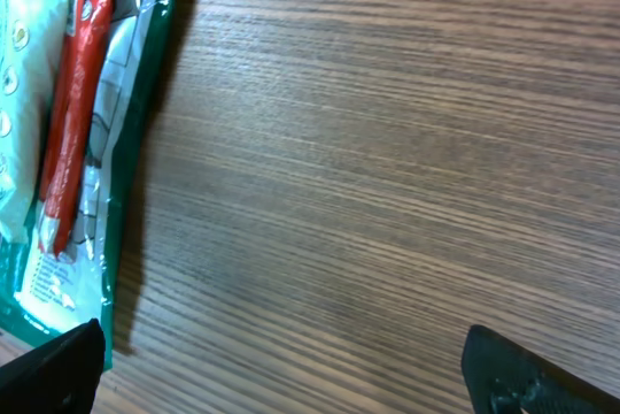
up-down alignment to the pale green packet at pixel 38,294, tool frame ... Down 6.3 centimeters.
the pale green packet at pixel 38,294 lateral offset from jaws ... Left 14.1 centimeters.
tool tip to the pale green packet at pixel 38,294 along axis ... 9.9 centimeters.
